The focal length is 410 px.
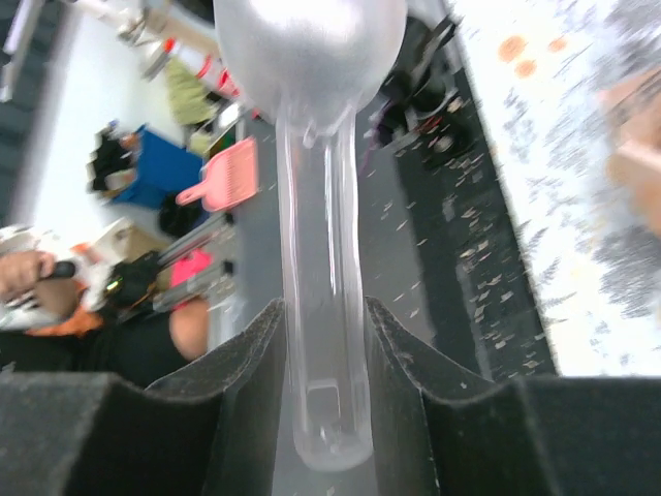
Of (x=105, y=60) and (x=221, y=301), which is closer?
(x=221, y=301)

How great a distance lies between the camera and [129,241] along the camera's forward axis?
2055 millimetres

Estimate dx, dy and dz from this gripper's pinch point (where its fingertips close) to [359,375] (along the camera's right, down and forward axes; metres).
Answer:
(0.011, 0.021, -0.016)

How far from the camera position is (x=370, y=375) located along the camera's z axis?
0.387 ft

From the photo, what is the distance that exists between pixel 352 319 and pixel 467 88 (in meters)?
0.49

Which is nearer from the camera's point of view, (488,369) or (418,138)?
(488,369)

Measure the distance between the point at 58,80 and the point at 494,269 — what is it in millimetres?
2623

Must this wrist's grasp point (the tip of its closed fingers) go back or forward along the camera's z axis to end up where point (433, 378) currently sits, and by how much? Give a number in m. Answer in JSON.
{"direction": "back", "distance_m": 0.073}

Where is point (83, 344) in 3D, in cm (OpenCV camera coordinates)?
(-68.2, 25.3, 110.7)

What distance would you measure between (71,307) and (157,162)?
1540 millimetres

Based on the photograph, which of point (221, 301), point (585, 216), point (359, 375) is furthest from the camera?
point (221, 301)

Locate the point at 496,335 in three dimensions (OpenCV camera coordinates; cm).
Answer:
(17.6, 8.8, 43.0)

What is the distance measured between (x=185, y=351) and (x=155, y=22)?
72.8cm

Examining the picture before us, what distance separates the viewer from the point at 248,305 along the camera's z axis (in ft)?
2.41

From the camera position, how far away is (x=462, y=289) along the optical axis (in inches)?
18.38

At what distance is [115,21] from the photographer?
3.737ft

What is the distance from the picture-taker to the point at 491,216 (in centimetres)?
46.7

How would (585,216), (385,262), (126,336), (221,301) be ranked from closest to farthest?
1. (585,216)
2. (385,262)
3. (221,301)
4. (126,336)

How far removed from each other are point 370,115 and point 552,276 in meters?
0.37

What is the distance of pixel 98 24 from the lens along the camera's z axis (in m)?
2.50

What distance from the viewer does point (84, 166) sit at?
7.190 feet

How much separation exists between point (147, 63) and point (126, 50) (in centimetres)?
175.2

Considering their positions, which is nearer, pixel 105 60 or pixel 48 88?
pixel 48 88

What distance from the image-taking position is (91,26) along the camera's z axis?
8.069ft

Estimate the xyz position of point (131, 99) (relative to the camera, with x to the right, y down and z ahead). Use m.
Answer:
(-1.253, -0.961, 2.530)

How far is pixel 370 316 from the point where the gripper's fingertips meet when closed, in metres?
0.03

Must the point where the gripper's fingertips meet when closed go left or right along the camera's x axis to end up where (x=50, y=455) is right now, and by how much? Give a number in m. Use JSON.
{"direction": "left", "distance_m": 0.020}
